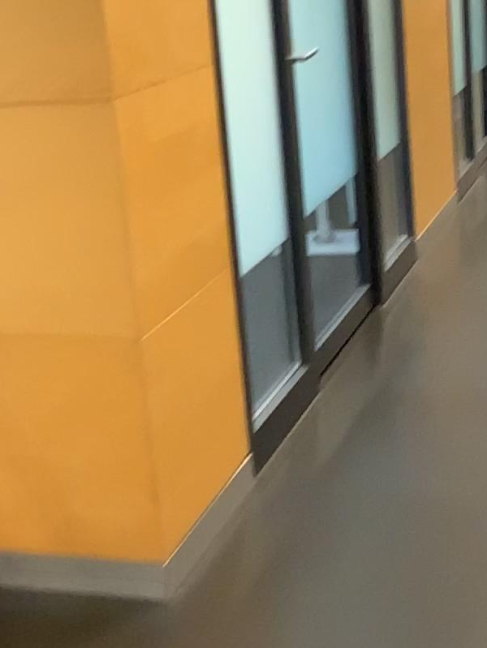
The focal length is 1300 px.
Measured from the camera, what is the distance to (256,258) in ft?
11.4

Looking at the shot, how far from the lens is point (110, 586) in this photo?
2.85m

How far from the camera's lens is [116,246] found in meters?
2.60

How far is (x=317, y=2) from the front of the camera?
4112 millimetres

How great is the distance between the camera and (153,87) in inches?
107

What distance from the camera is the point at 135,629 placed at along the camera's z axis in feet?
8.97

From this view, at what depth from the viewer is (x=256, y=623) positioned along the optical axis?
271cm

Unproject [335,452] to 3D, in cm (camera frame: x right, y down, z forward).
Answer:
(25, 35, 355)

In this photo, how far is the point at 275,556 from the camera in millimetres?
2991

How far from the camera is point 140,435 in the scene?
8.99 feet
